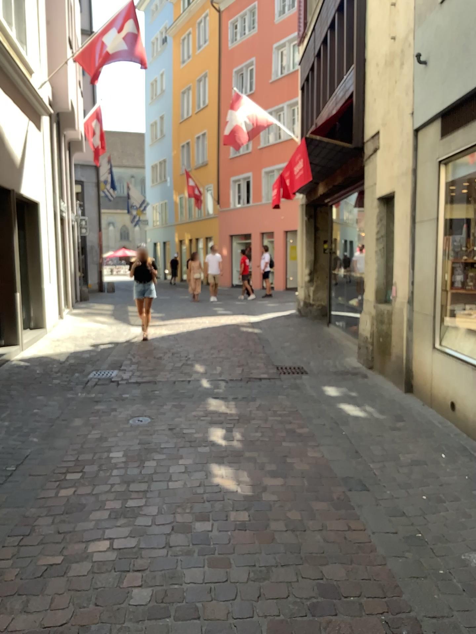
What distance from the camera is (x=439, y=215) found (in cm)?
461

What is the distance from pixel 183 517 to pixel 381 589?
3.53 feet

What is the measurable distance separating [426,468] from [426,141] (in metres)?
2.88

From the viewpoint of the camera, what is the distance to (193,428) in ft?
14.3

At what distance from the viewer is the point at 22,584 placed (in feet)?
7.53

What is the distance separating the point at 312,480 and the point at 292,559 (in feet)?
3.03

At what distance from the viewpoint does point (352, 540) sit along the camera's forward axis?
2641 mm

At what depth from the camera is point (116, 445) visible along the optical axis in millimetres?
3961

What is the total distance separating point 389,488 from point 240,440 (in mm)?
1208

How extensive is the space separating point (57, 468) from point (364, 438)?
7.41 feet

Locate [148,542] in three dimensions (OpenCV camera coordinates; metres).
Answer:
(-0.44, 1.10, 2.60)

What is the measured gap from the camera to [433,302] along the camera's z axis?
4.76 metres

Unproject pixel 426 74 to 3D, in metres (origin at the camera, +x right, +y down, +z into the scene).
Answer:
(1.62, -2.09, 4.62)

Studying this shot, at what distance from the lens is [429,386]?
4840 mm

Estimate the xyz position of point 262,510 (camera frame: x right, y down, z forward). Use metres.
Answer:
(0.13, 1.07, 2.93)

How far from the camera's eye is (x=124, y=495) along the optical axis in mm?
3123

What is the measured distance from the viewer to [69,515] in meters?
2.91
